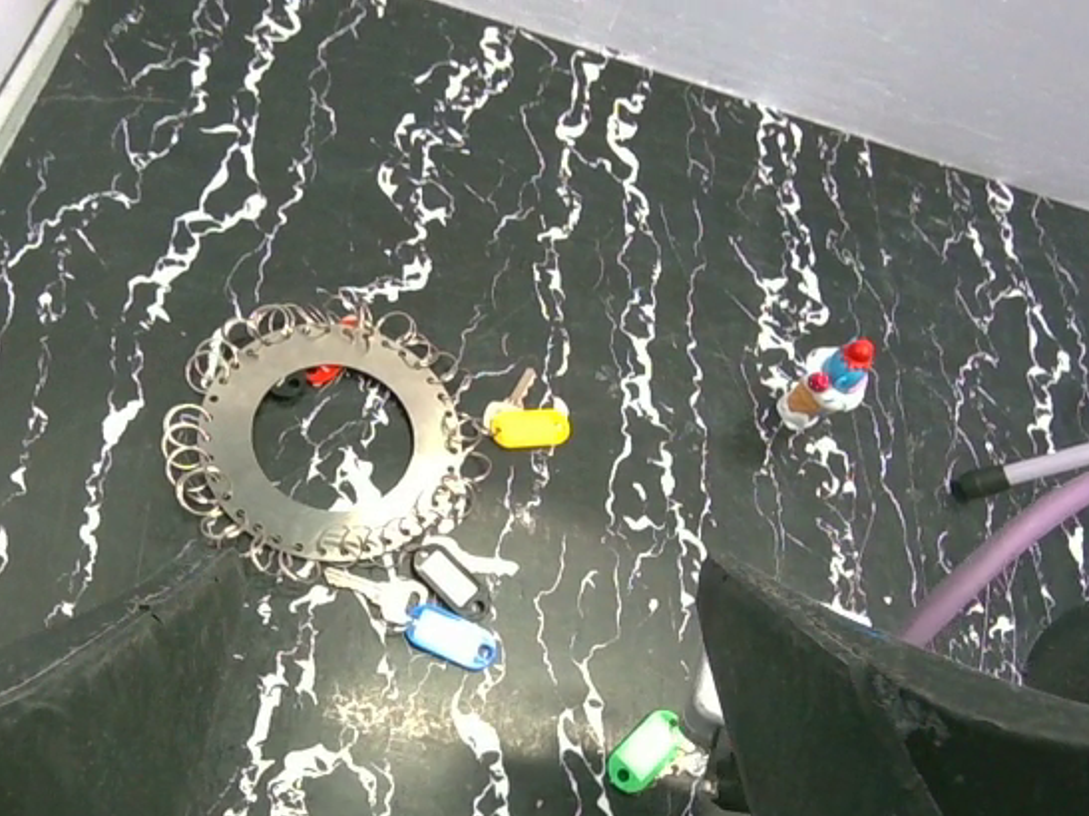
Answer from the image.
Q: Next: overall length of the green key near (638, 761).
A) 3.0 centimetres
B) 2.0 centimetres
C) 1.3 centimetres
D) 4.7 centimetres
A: D)
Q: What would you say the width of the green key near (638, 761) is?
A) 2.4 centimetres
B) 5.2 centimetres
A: A)
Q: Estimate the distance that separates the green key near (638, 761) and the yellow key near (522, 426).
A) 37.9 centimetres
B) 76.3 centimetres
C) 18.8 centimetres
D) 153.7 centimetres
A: C)
